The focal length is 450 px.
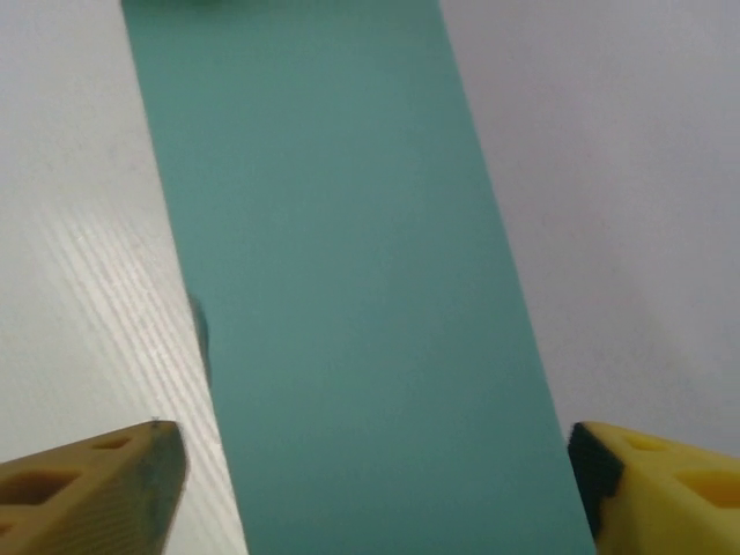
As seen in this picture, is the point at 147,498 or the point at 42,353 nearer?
the point at 147,498

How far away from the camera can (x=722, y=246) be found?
0.518ft

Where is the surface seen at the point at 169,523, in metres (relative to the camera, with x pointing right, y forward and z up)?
(-0.041, 0.091, -0.050)

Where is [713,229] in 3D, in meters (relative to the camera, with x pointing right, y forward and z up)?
(0.121, 0.158, 0.017)

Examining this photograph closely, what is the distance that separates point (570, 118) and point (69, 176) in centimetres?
18.6

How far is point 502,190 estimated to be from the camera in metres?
0.161

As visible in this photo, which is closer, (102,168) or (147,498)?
(147,498)

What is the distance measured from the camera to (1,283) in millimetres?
166

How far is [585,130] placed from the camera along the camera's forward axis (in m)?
0.162

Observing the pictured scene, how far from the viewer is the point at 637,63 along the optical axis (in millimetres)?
163

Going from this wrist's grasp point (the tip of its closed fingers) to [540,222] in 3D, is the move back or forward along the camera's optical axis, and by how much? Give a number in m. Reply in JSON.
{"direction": "forward", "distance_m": 0.067}

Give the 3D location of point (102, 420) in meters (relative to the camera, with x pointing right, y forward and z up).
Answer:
(-0.097, 0.161, -0.052)

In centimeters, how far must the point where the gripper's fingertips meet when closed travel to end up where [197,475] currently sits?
9.8

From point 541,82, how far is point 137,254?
160 millimetres

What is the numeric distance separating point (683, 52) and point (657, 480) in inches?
6.42

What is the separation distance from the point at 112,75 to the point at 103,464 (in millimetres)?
153

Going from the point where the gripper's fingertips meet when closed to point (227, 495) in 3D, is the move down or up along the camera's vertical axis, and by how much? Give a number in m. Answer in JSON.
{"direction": "down", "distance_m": 0.042}

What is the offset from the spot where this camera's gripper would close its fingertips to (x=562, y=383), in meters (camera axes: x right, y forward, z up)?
(0.065, 0.063, -0.002)

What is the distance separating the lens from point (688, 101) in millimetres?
161

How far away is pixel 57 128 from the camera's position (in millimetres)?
168

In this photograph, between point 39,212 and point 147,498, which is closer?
point 147,498

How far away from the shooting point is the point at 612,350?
0.157 meters

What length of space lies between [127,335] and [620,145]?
0.191m

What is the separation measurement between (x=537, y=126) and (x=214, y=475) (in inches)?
6.70

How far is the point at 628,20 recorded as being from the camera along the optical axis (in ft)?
0.537
